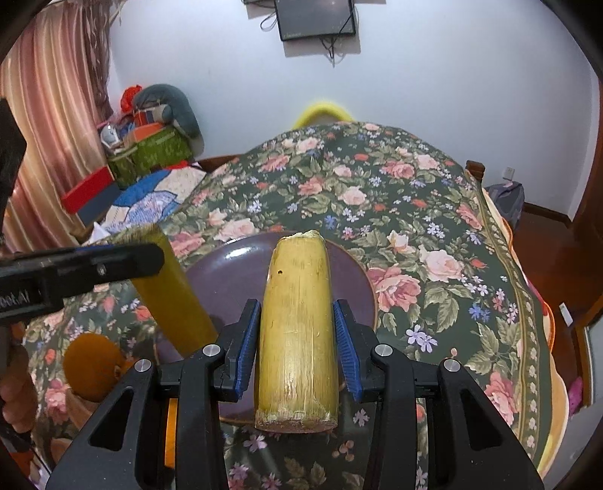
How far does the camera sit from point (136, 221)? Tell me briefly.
Seen from the camera, point (136, 221) lies at a depth of 72.4 centimeters.

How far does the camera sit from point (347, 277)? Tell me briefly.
Seen from the camera, point (347, 277) lies at a depth of 19.8 centimeters.

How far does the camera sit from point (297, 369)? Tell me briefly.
Seen from the camera, point (297, 369) lies at a depth of 8.2 centimeters.

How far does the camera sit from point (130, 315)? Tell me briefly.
Seen from the camera, point (130, 315) lies at a depth of 20.3 centimeters.

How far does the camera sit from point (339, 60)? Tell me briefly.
Seen from the camera, point (339, 60) lies at a depth of 92.3 centimeters.

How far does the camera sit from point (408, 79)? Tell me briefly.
Seen from the camera, point (408, 79) lies at a depth of 88.3 centimeters.

